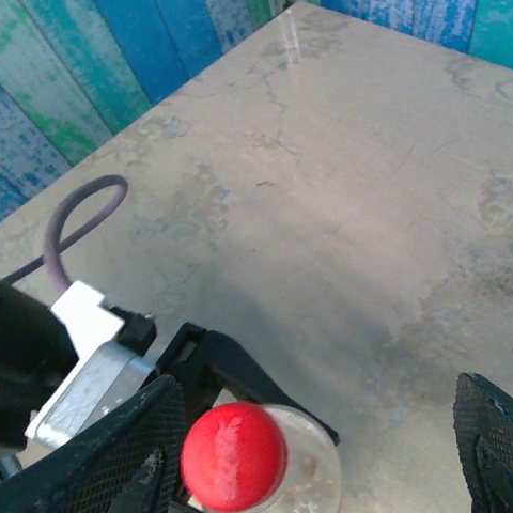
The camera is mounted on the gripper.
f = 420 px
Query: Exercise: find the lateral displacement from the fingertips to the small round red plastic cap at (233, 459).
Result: It comes to 2.3 centimetres left.
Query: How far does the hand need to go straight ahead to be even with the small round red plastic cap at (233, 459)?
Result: The small round red plastic cap at (233, 459): 0.5 centimetres.
